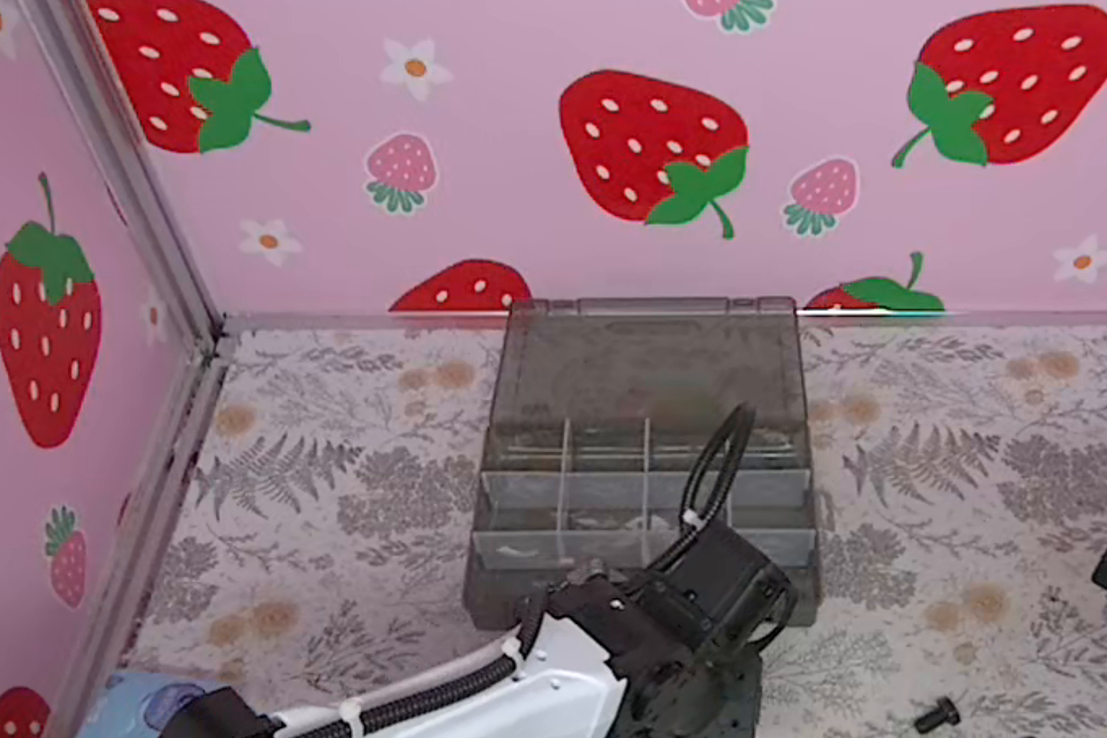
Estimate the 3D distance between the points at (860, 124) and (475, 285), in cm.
43.2
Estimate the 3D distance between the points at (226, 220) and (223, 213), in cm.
0.9
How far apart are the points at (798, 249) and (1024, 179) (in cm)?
22.9
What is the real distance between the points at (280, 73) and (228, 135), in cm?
8.5
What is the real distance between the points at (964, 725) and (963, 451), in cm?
28.7
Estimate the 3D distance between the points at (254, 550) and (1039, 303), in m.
0.827
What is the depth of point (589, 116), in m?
1.094
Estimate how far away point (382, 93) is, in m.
1.063
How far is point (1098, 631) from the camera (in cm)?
100.9
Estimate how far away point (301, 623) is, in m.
1.013
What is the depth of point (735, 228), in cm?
119.2
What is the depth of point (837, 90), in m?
1.075
